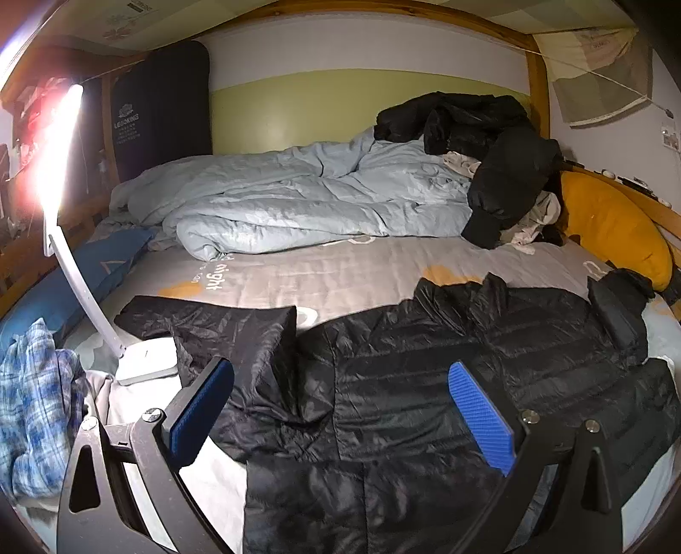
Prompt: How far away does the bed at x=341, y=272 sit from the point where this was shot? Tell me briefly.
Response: Looks like 53.8 cm.

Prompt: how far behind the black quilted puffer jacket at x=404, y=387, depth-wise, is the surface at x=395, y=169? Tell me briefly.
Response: 49.2 cm.

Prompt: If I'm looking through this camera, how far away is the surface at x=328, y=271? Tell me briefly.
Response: 54.6 cm.

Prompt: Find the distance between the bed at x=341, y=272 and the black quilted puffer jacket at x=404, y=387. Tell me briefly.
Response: approx 30.9 cm

